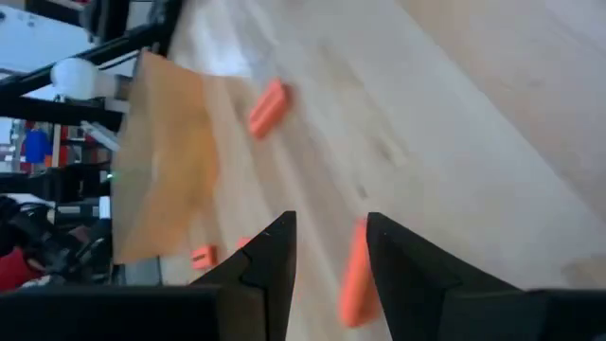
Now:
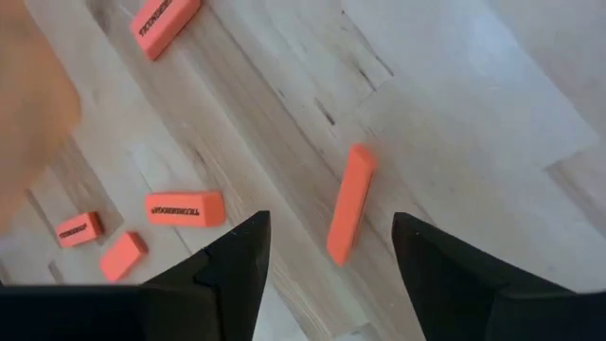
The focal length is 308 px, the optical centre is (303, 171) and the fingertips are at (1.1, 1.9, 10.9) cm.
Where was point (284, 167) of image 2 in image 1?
[328, 232]
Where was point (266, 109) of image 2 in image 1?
[320, 181]
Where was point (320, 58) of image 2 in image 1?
[357, 142]
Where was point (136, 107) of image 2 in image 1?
[246, 172]
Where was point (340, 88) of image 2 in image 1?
[368, 166]
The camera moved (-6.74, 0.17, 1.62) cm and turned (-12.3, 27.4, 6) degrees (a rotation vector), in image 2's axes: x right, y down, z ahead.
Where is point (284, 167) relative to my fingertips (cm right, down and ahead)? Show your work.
In image 1: (328, 232)
Lens distortion: small
With the camera's turn undone = (328, 232) rotated by (12.3, -27.4, -6) degrees = (178, 171)
Disparity in x = 178 - 284 = -106 px
Pixels from centre = 178 - 303 = -125 px
Depth = (focal length × move right - pixels from centre × move ahead) / disparity = (308 × (-6.74) - (-125) × 1.62) / (-106) = (-2075.92 - (-202.5)) / (-106) = -1873.42 / (-106) = 17.7 cm
Right of the camera = (x - centre x) × depth / focal length = (284 - 303) × 17.7 / 308 = -1.1 cm
Down from the camera = (y - centre y) × depth / focal length = (167 - 171) × 17.7 / 308 = -0.2 cm
Offset = (right, down, depth) - fingertips = (-1.1, -0.2, 17.7) - (1.1, 1.9, 10.9) = (-2.2, -2.1, 6.8) cm
Between the fingers? no
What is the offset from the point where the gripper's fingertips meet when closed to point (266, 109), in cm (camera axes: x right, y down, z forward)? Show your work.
In image 1: (320, 181)
Lens distortion: small
With the camera's turn undone = (320, 181) rotated by (12.3, -27.4, -6) degrees = (160, 117)
Disparity in x = 160 - 266 = -106 px
Pixels from centre = 160 - 303 = -143 px
Depth = (focal length × move right - pixels from centre × move ahead) / disparity = (308 × (-6.74) - (-143) × 1.62) / (-106) = (-2075.92 - (-231.66)) / (-106) = -1844.26 / (-106) = 17.4 cm
Right of the camera = (x - centre x) × depth / focal length = (266 - 303) × 17.4 / 308 = -2.1 cm
Down from the camera = (y - centre y) × depth / focal length = (109 - 171) × 17.4 / 308 = -3.5 cm
Offset = (right, down, depth) - fingertips = (-2.1, -3.5, 17.4) - (1.1, 1.9, 10.9) = (-3.2, -5.4, 6.5) cm
Between the fingers? no
